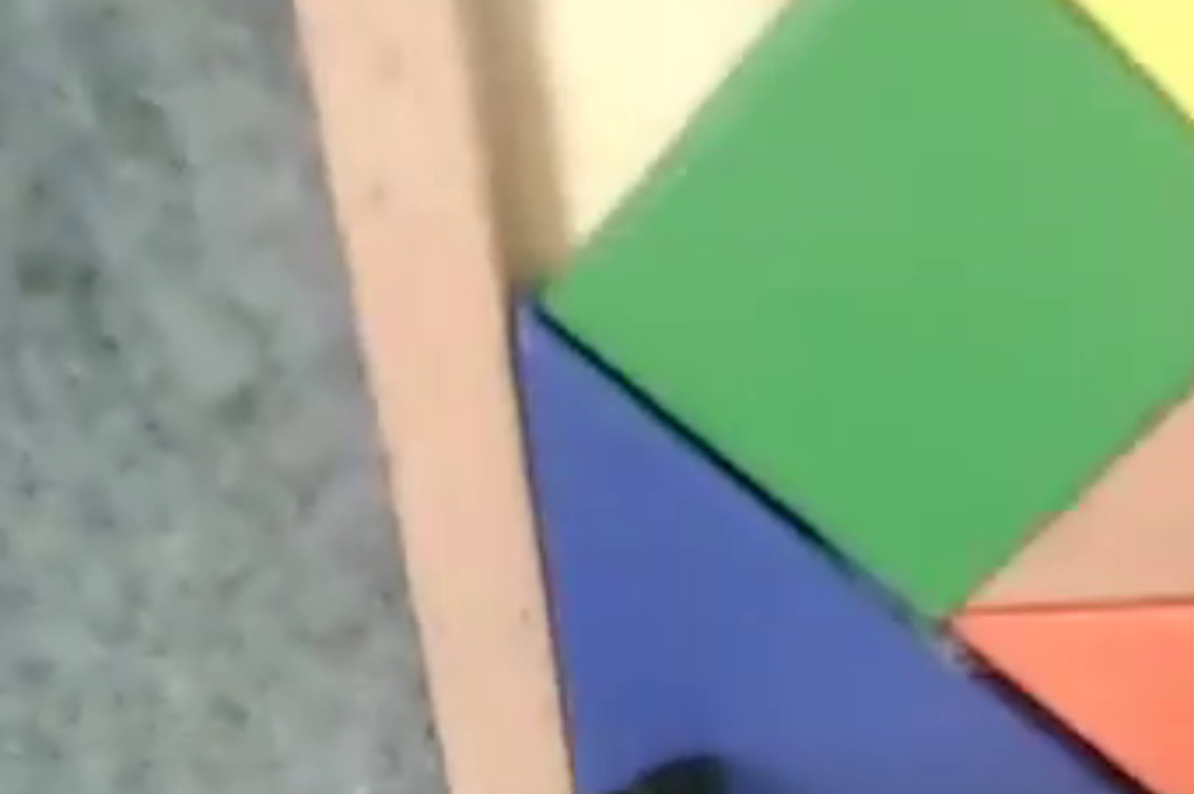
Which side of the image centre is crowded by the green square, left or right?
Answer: right
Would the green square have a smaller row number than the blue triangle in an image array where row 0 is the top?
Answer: yes
